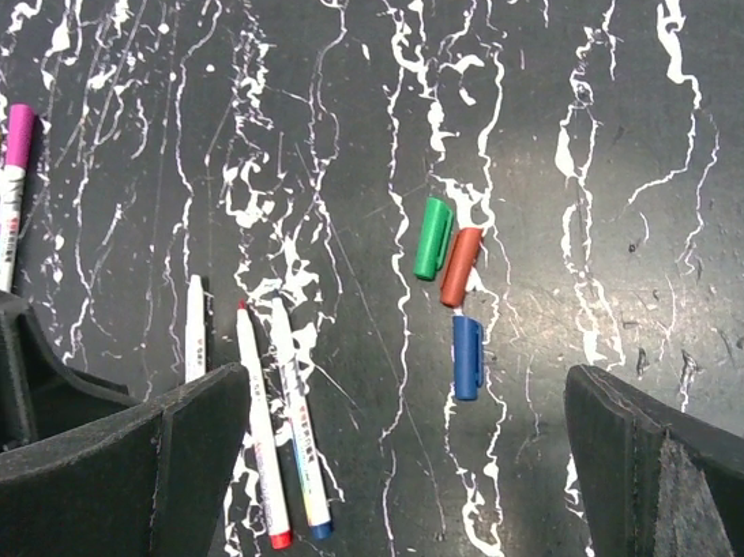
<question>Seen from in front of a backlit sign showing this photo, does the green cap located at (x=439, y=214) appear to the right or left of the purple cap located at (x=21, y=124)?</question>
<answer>right</answer>
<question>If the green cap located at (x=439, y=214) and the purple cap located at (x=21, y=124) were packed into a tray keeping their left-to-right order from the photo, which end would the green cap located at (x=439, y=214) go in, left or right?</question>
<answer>right</answer>
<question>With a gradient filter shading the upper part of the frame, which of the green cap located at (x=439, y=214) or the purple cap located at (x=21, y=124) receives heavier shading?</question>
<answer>the purple cap</answer>
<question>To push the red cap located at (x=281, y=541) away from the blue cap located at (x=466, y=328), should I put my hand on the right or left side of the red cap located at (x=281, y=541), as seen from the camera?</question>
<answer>right</answer>
